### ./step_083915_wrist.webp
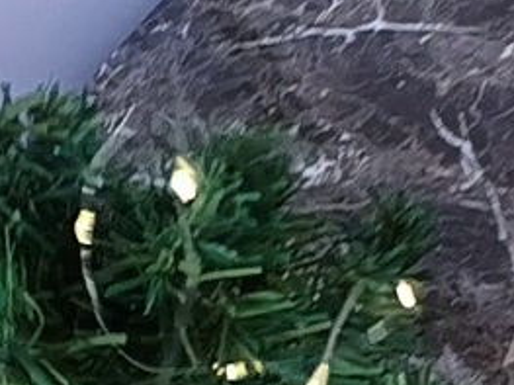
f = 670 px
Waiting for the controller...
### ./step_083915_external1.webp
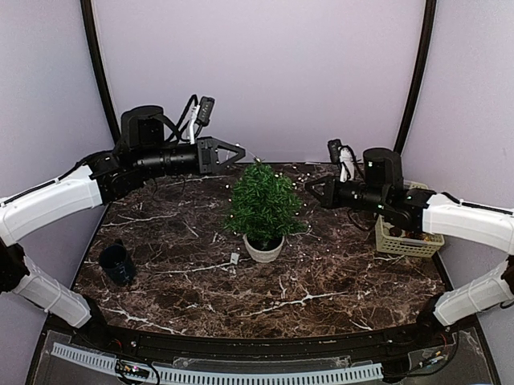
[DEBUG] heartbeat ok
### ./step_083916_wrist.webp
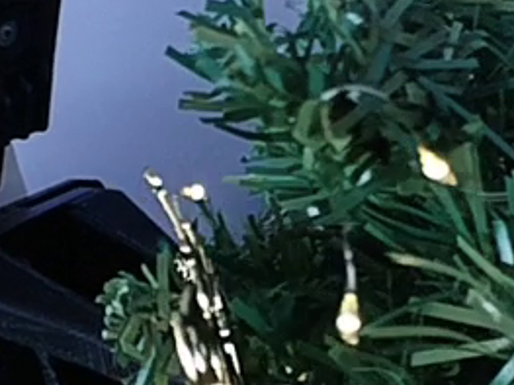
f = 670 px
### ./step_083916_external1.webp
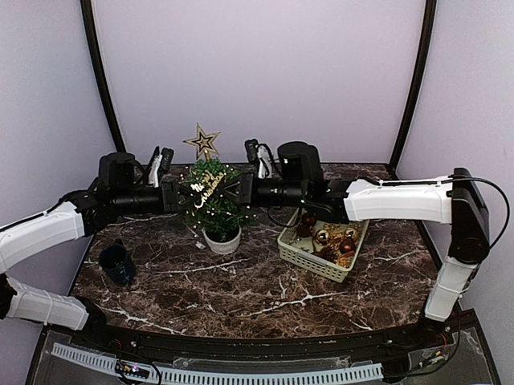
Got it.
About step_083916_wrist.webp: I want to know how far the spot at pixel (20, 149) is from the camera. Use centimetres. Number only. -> 57.4
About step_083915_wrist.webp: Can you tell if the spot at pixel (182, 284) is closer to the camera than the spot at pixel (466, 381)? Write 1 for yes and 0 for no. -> 1
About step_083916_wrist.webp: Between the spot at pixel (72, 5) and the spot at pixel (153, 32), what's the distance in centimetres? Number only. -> 7.8
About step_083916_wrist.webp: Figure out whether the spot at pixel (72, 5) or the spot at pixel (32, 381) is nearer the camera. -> spot at pixel (32, 381)
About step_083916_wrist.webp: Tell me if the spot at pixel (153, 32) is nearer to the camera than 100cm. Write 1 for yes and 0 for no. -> 1
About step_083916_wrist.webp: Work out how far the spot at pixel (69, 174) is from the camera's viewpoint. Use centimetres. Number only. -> 59.7
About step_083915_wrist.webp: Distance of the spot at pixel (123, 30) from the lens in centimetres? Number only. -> 85.6
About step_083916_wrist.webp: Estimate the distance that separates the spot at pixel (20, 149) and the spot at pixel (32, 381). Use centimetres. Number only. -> 44.2
